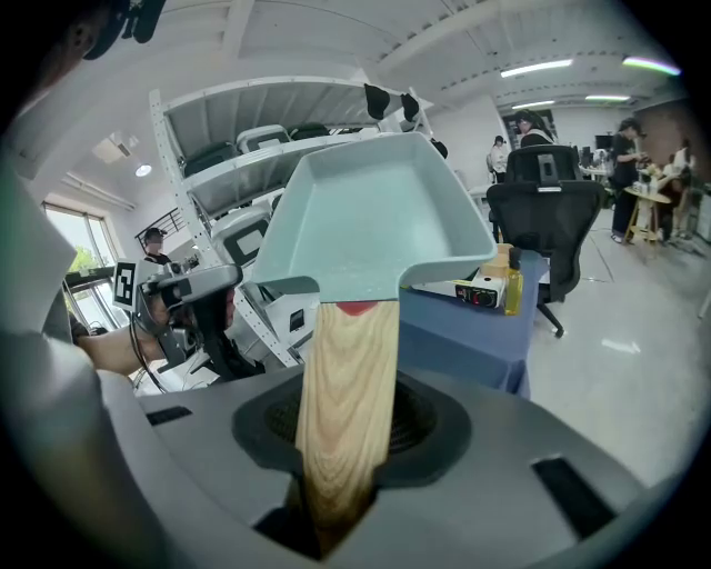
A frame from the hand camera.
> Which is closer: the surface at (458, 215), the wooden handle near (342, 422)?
wooden handle near (342, 422)
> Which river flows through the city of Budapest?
The Danube
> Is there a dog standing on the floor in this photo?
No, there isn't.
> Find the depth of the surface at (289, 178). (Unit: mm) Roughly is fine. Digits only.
1071
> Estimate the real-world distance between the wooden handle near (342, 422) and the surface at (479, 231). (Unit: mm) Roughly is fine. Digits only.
153
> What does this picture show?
A gripper holds a pale blue-green scoop or dustpan in a bright indoor workspace, with metal shelves, office chairs and several people in the background.
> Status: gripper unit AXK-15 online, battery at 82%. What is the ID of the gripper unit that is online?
The gripper unit's ID is AXK-15.
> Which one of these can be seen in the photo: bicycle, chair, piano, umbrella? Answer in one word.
Chair
